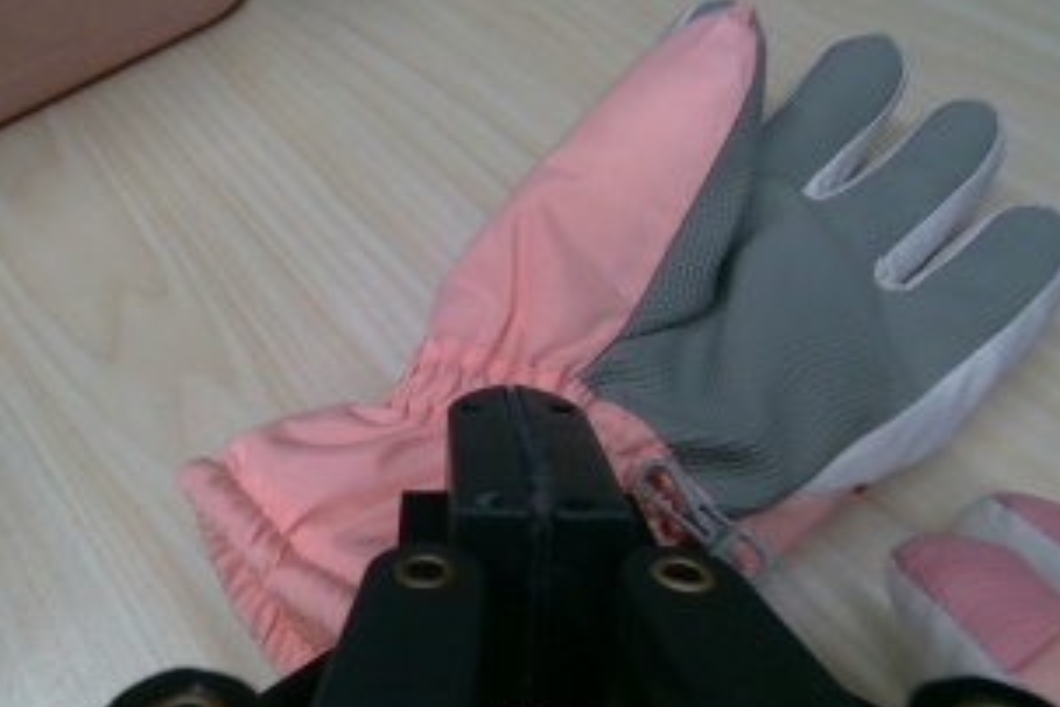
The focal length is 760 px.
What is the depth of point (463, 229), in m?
0.215
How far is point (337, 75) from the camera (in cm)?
25.6
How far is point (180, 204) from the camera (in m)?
0.233
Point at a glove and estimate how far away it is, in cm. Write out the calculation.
Position in the image: (708, 281)
Opposite edges: (486, 225), (776, 547)
Span in the image = √((776 - 486)² + (547 - 225)²) = 433 px
True span ≈ 8.5 cm
Depth = focal length × true span / span in the image = 760 × 8.5 / 433 = 14.9 cm
